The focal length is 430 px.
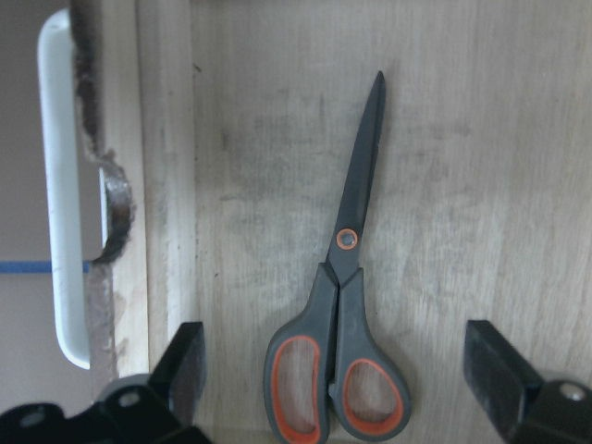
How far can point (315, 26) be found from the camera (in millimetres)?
206

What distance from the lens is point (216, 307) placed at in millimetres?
233

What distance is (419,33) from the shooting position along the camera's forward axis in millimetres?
202

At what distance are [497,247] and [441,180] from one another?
0.043m

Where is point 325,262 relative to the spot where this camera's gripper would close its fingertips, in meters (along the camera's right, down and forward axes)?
(0.000, -0.018, 0.060)

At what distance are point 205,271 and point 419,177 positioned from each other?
4.76 inches

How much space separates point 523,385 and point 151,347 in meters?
0.156

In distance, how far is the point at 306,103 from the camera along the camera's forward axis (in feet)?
0.696

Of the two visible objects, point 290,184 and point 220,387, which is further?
point 220,387

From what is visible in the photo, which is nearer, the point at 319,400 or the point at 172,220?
the point at 172,220

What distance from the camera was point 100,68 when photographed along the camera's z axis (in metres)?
0.154

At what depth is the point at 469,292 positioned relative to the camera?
0.218 m

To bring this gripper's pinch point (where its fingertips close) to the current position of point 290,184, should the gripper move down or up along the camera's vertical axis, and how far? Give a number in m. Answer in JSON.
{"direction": "up", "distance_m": 0.057}

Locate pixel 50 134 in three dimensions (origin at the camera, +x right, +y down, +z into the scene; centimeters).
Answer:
(-11.1, -3.8, 18.9)

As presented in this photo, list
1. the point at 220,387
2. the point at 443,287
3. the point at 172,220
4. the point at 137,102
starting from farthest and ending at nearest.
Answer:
the point at 220,387
the point at 443,287
the point at 172,220
the point at 137,102

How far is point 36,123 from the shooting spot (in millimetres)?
318

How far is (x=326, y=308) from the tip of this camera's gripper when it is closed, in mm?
57

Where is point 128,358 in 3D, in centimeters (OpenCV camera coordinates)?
(-7.4, 5.8, 18.1)

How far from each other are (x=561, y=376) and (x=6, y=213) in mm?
382

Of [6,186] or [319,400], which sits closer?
[319,400]

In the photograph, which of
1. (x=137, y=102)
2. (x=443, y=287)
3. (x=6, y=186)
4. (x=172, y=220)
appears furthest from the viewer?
(x=6, y=186)

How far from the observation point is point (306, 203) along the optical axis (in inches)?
8.65

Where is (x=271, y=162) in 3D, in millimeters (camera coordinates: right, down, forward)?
(-16, -30, 219)

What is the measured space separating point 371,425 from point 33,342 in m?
0.275

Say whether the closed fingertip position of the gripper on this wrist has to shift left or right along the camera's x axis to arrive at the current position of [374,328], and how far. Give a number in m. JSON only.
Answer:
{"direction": "right", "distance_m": 0.025}

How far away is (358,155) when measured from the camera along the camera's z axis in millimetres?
209

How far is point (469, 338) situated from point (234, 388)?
0.147 m
